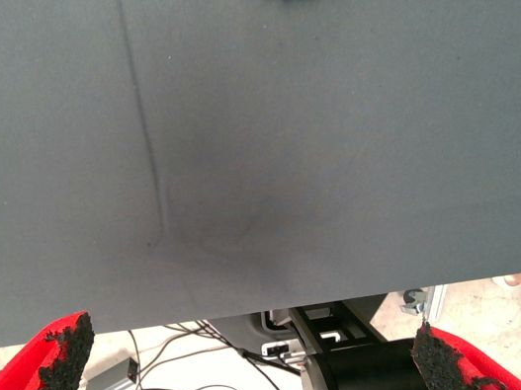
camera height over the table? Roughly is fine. approx. 8 in
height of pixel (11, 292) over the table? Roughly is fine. approx. 0 in
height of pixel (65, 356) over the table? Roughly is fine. approx. 6 in
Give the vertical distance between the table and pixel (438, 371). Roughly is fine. approx. 6 in
